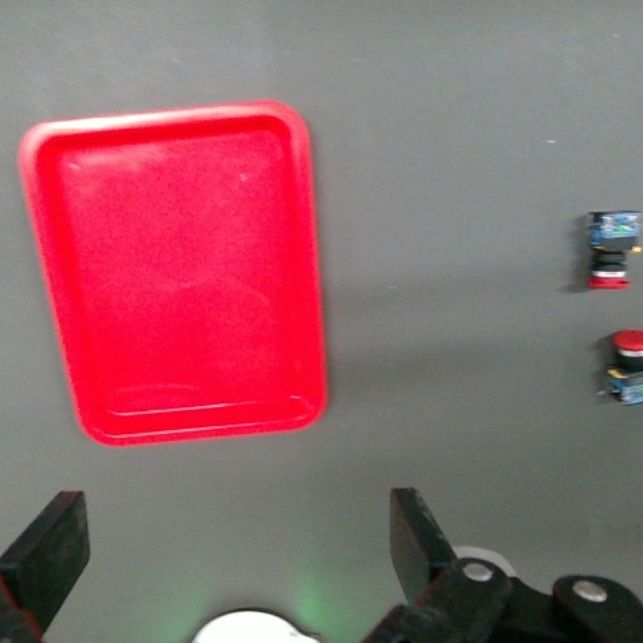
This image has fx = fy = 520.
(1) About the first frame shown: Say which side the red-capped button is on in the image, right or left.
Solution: Right.
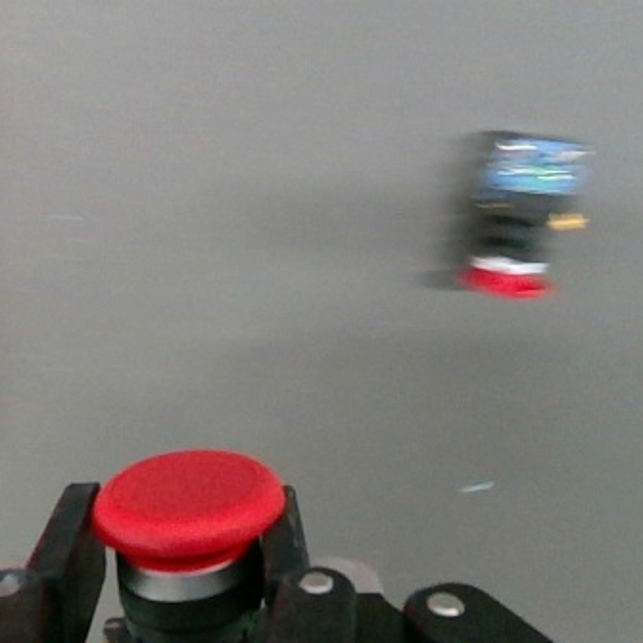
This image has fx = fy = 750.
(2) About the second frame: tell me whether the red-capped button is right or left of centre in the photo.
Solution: Left.
